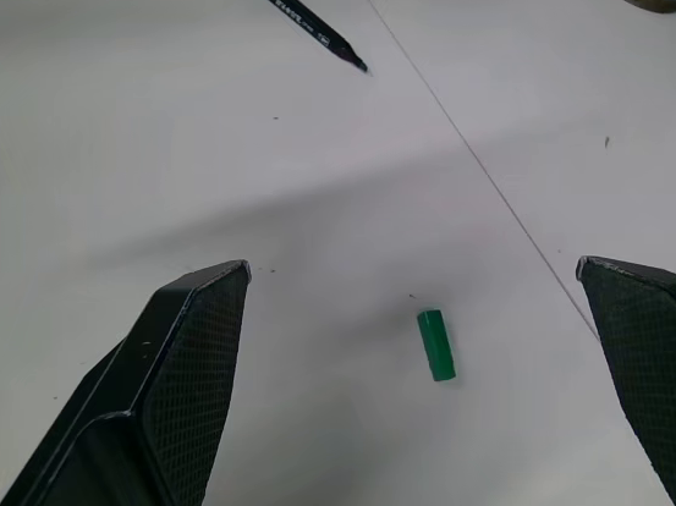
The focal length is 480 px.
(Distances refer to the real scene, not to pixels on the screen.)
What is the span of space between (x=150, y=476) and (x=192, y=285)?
0.096 feet

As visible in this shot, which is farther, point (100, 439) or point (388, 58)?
point (388, 58)

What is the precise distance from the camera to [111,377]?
0.202ft

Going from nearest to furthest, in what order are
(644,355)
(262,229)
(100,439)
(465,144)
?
(100,439)
(644,355)
(262,229)
(465,144)

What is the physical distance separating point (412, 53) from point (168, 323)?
317 millimetres

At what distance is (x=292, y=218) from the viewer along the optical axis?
240mm

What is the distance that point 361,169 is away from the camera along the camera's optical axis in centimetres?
27.2

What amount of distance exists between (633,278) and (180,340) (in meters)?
0.075

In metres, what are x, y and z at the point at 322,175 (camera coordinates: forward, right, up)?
(0.260, -0.008, 0.042)

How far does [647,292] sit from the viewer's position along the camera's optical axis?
0.078m

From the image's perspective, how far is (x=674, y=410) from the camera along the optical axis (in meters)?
0.072

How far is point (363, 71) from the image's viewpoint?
310 millimetres

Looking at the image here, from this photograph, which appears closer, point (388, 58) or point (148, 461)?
point (148, 461)

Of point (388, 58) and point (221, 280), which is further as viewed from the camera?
point (388, 58)

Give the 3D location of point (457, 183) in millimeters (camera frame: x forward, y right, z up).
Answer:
(293, 73, 42)

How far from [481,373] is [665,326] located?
0.163 metres

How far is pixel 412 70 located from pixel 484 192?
0.333ft

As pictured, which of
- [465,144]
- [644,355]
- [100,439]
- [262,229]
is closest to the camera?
[100,439]

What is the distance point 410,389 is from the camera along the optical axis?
214mm

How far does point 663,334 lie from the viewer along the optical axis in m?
0.074

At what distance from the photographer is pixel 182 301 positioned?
0.074 metres

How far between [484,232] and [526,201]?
4.8cm

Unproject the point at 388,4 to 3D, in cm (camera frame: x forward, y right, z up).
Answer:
(35.4, 3.7, 18.4)
